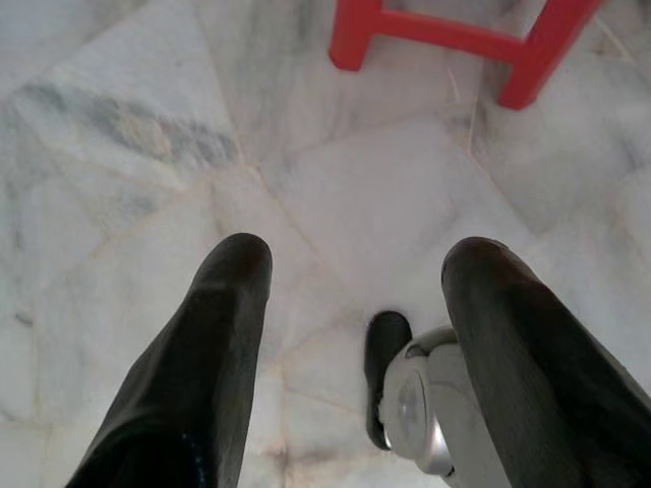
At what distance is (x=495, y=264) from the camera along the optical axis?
85 mm

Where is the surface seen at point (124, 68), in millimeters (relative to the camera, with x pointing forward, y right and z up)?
(679, -337, 291)

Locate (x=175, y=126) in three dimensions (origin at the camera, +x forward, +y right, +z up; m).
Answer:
(0.663, -0.246, 0.190)

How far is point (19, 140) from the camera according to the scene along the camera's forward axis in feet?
2.189

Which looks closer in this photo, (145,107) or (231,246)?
(231,246)

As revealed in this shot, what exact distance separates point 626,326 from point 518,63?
425 millimetres

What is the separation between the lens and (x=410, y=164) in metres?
0.649

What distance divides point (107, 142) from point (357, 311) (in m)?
0.481

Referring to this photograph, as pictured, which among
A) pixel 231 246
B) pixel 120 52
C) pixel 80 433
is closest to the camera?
pixel 231 246

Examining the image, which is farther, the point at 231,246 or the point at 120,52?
the point at 120,52

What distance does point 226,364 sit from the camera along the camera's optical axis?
0.062 metres

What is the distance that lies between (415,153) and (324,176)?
0.484 ft

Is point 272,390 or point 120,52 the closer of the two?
point 272,390

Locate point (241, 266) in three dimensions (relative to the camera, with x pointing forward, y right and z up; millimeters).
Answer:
(85, -18, -5)

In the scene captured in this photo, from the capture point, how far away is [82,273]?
638 mm

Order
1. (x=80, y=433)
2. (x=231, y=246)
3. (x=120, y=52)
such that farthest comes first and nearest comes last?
(x=120, y=52) → (x=80, y=433) → (x=231, y=246)

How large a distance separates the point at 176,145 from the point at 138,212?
12.2cm

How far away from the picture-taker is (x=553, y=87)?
0.666 metres

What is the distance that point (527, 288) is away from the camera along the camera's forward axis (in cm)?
7.5

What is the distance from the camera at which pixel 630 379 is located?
0.212 feet

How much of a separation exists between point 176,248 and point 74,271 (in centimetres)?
16.3

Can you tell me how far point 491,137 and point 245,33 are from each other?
437mm

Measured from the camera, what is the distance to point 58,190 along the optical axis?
25.78 inches
